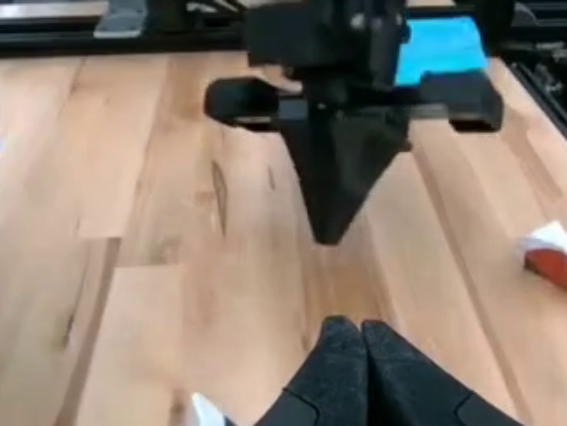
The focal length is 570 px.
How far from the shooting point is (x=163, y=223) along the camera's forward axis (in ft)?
1.338

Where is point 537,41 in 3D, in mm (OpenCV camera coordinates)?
(295, -198, 660)

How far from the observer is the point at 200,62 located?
0.626m

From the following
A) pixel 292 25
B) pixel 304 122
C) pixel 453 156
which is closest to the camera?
pixel 292 25

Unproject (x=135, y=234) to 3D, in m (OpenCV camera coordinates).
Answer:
(-0.102, 0.015, 0.399)

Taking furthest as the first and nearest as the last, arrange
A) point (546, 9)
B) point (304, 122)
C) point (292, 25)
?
point (546, 9)
point (304, 122)
point (292, 25)

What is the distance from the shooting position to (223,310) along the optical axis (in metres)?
0.339

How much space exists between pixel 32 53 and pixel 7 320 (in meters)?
0.400

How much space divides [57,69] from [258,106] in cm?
33.3

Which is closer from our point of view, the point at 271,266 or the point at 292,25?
the point at 292,25

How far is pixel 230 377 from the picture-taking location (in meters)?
0.299

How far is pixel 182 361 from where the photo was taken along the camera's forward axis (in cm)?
30.9

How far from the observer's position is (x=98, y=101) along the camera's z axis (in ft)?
1.838

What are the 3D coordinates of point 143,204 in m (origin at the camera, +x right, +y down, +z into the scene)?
(-0.102, -0.006, 0.426)

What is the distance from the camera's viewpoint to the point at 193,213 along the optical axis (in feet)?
1.366

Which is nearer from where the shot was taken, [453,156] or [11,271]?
[11,271]

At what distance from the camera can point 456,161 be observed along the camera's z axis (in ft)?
1.520

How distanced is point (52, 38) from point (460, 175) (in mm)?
463

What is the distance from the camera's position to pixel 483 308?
0.333 meters

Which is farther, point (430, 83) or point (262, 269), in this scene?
point (262, 269)

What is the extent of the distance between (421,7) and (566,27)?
0.167 m

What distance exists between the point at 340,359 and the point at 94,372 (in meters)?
0.255

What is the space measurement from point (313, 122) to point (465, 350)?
15.7cm
